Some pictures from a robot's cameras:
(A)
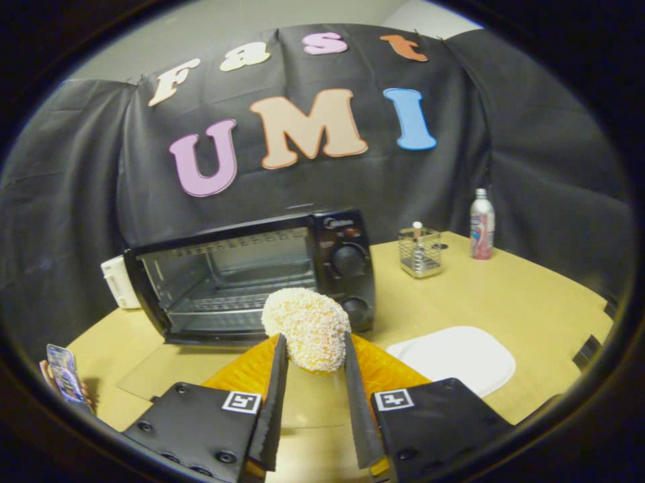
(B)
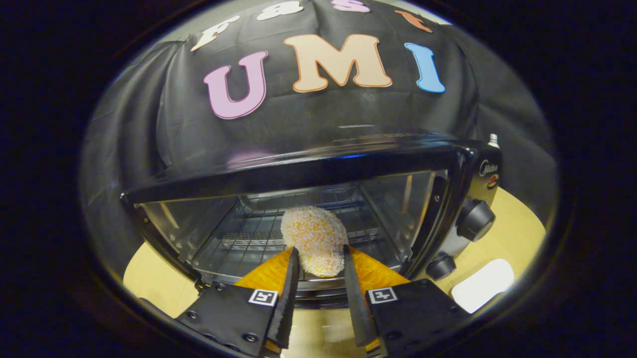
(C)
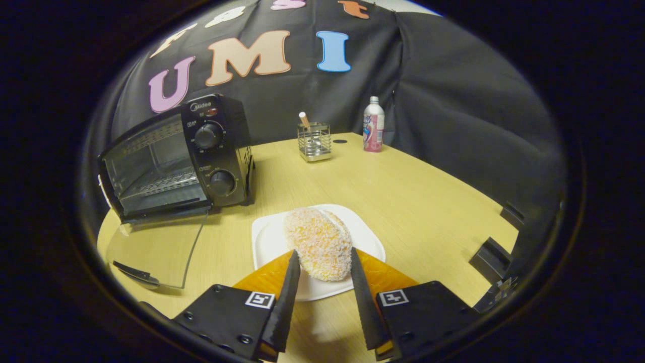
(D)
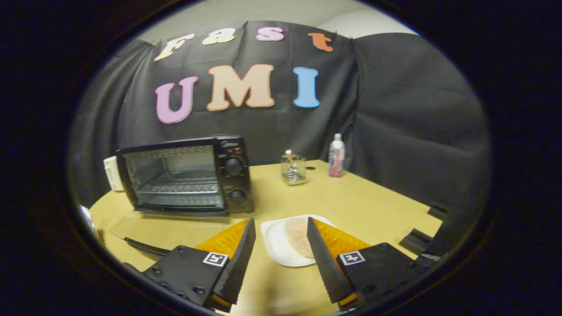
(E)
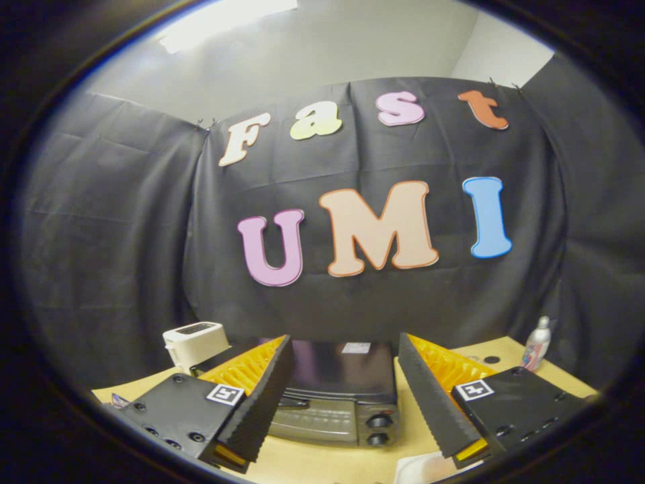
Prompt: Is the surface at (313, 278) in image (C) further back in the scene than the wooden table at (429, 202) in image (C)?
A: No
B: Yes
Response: A

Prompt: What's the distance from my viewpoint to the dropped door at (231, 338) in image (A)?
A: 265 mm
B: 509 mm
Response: A

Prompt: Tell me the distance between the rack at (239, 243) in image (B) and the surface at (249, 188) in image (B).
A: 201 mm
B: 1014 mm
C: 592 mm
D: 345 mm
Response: A

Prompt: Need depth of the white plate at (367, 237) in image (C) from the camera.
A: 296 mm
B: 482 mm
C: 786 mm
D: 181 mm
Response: D

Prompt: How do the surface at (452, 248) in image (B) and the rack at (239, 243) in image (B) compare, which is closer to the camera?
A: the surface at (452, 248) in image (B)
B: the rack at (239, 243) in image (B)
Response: A

